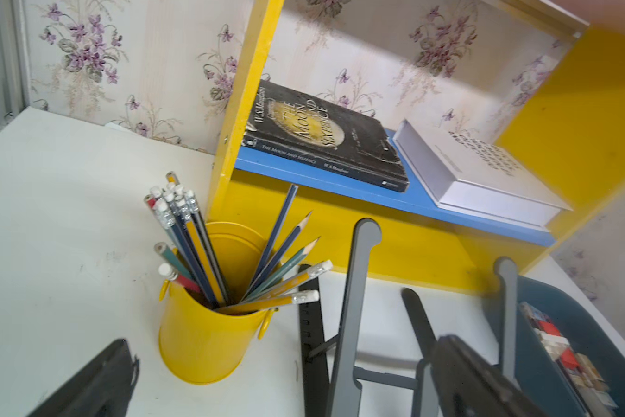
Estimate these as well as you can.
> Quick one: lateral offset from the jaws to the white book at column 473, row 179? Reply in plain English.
23.9cm right to line up with the white book at column 473, row 179.
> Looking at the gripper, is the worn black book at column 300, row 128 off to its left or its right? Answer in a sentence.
The answer is right.
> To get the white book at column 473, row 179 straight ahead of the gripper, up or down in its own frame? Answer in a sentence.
For pointing at the white book at column 473, row 179, the required vertical shift in the end effector's frame is down.
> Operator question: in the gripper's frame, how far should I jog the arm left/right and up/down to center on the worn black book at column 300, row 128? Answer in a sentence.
To center the worn black book at column 300, row 128 on the tool axis, the gripper moves 1.6cm right and 4.3cm down.
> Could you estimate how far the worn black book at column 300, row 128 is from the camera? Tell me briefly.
About 39.7cm.
